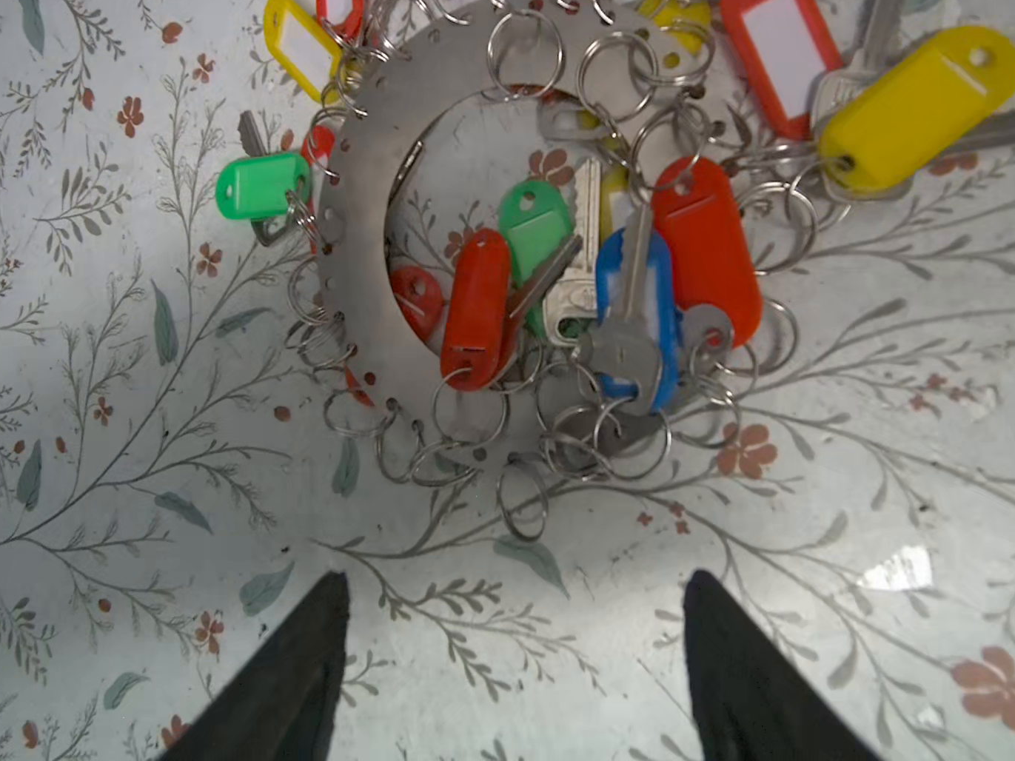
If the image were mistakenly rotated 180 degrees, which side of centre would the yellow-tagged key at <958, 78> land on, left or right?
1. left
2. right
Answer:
1
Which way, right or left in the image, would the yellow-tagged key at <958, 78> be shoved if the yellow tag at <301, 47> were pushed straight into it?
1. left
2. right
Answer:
2
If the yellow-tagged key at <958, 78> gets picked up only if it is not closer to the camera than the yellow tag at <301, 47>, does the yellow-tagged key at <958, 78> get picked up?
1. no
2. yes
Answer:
1
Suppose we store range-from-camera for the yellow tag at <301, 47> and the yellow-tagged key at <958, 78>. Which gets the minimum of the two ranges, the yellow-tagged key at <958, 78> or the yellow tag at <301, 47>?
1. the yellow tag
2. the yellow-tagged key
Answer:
2
